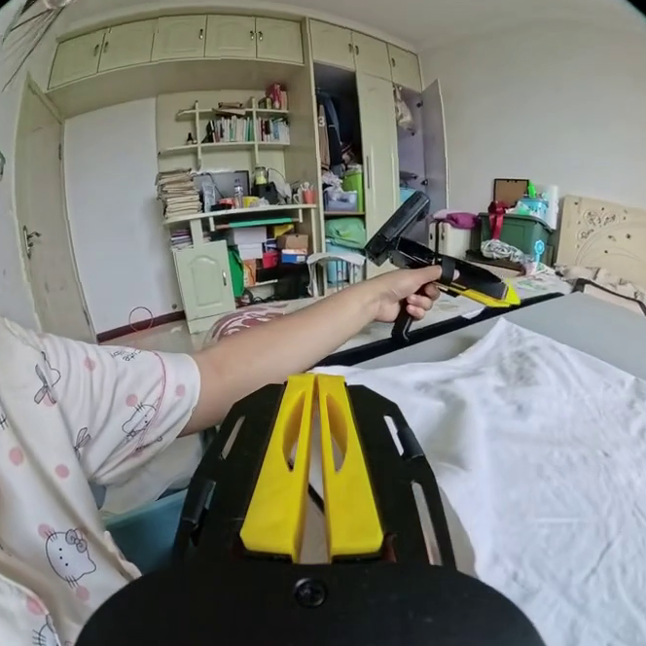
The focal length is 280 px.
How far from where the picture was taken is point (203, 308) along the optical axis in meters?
2.540

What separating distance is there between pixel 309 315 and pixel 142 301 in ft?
10.459

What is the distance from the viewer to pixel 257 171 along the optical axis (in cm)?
290.2

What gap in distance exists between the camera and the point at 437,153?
10.195 feet

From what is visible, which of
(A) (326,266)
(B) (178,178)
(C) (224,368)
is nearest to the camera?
(C) (224,368)

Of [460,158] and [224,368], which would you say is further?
[460,158]

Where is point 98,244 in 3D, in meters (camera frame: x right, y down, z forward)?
(-2.359, -0.977, 2.380)

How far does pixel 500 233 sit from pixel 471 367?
257.5 cm

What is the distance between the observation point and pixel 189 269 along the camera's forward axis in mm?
2382

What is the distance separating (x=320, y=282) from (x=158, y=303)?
6.120 feet

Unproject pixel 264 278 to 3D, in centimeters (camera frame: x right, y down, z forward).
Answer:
(-65.6, -51.3, 311.2)

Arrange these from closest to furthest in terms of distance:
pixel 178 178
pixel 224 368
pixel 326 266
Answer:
1. pixel 224 368
2. pixel 178 178
3. pixel 326 266

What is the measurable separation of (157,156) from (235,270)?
63.88 inches

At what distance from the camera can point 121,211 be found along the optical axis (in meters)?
2.418

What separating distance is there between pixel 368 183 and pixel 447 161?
1.111 meters

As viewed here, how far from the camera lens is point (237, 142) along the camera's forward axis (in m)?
2.748

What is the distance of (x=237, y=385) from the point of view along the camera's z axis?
11.92 inches

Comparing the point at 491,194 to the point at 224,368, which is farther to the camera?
the point at 491,194

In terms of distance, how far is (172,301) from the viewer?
295.9cm

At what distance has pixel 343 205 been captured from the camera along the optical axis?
2968 mm

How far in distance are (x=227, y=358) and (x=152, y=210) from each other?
3.130m

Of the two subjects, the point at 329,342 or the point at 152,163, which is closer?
the point at 329,342

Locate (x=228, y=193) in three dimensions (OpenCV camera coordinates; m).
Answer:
(-0.964, -1.401, 2.717)
